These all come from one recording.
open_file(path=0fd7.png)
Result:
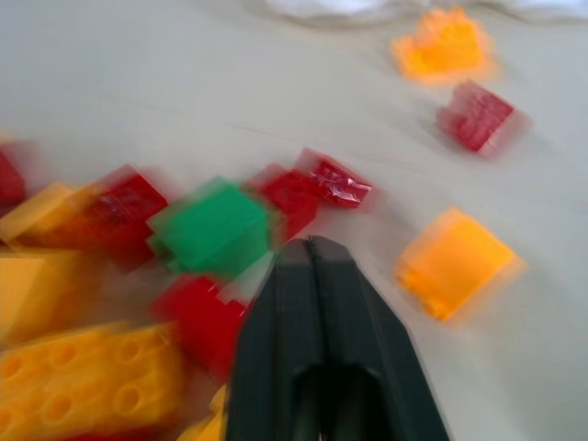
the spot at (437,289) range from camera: 14 cm.
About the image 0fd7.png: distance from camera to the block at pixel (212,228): 15 cm.
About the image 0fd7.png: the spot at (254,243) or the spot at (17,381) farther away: The spot at (254,243).
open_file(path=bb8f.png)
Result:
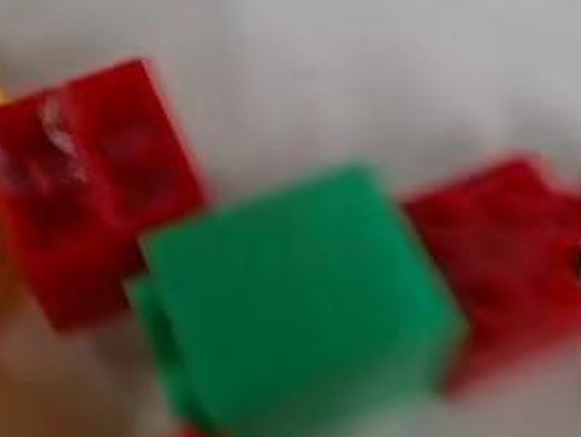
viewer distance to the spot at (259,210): 13 cm.
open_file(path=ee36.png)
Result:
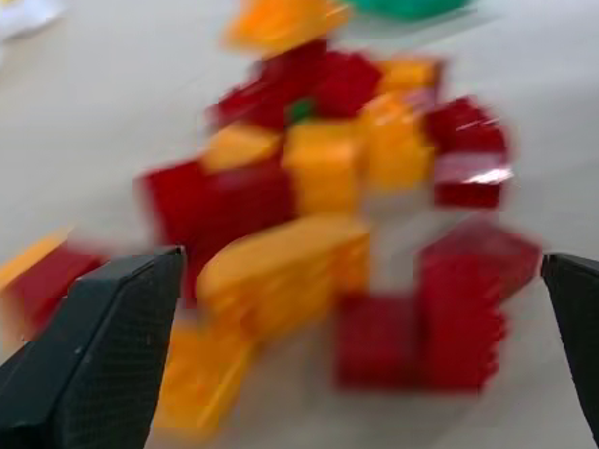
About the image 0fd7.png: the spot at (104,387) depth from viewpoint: 11 cm.
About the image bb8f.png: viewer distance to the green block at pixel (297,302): 12 cm.
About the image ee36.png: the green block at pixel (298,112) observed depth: 28 cm.
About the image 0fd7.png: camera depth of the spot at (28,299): 13 cm.
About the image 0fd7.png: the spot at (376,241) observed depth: 18 cm.
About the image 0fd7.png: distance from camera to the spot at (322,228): 18 cm.
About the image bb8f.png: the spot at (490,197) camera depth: 14 cm.
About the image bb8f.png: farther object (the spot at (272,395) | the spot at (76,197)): The spot at (76,197).
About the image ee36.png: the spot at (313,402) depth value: 18 cm.
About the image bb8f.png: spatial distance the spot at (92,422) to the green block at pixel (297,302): 4 cm.
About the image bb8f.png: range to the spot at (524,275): 13 cm.
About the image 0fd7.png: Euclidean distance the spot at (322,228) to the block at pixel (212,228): 6 cm.
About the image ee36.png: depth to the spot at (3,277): 20 cm.
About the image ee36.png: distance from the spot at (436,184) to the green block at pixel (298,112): 8 cm.
